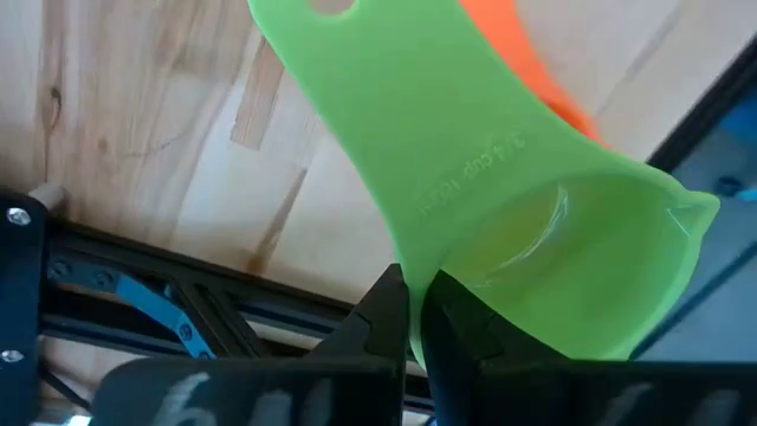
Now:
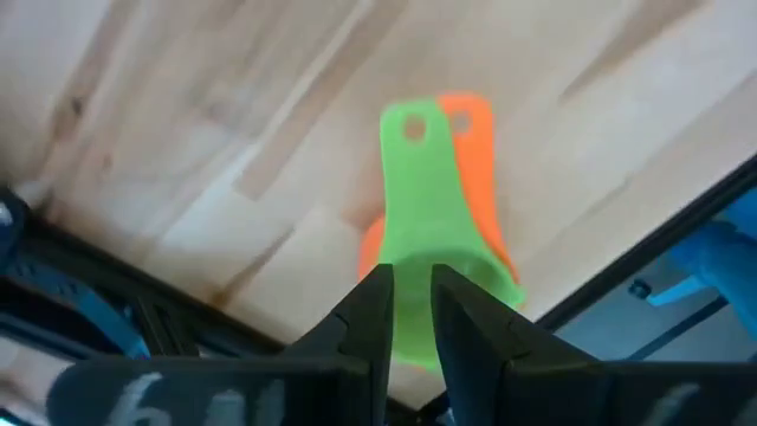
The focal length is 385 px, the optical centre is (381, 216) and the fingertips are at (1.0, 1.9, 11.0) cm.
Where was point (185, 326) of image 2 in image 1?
[227, 297]
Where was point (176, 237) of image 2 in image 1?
[193, 209]
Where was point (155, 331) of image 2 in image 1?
[199, 309]
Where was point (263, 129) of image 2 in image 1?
[238, 68]
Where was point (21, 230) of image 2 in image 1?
[44, 230]
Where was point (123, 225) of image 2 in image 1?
[140, 208]
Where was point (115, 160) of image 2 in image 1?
[109, 141]
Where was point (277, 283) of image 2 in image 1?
[306, 239]
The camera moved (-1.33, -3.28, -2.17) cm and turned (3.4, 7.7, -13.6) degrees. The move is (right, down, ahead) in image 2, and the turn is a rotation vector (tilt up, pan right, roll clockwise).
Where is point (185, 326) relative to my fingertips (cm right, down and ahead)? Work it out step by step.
In image 1: (227, 297)
Lens distortion: small
Corrected for the turn = (227, 297) rotated by (-3.4, -7.7, 13.6) degrees = (142, 279)
Parallax in y = 279 - 326 = -47 px
Pixels from centre = 279 - 216 = 63 px
Depth = (focal length * move down - pixels from centre * move ahead) / parallax = (385 * (-3.28) - 63 * (-2.17)) / (-47) = (-1262.8 - (-136.71)) / (-47) = -1126.09 / (-47) = 24.0 cm
Right of the camera ≈ -12.4 cm
Down from the camera ≈ 7.0 cm
From the fingertips = (right, down, depth) - fingertips = (-12.4, 7.0, 24.0) - (1.0, 1.9, 11.0) = (-13.4, 5.1, 13.0) cm
Would closing now pinch that exact spot? no
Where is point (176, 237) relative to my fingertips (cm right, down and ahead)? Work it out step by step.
In image 1: (193, 209)
Lens distortion: small
Corrected for the turn = (193, 209) rotated by (-3.4, -7.7, 13.6) degrees = (130, 178)
Parallax in y = 178 - 237 = -59 px
Pixels from centre = 178 - 216 = -38 px
Depth = (focal length * move down - pixels from centre * move ahead) / parallax = (385 * (-3.28) - (-38) * (-2.17)) / (-59) = (-1262.8 - 82.46) / (-59) = -1345.26 / (-59) = 22.8 cm
Right of the camera = (x - centre x) * depth / focal length = (176 - 381) * 22.8 / 385 = -12.1 cm
Down from the camera = (y - centre y) * depth / focal length = (237 - 216) * 22.8 / 385 = 1.2 cm
From the fingertips = (right, down, depth) - fingertips = (-12.1, 1.2, 22.8) - (1.0, 1.9, 11.0) = (-13.1, -0.7, 11.8) cm
Would closing now pinch that exact spot? no
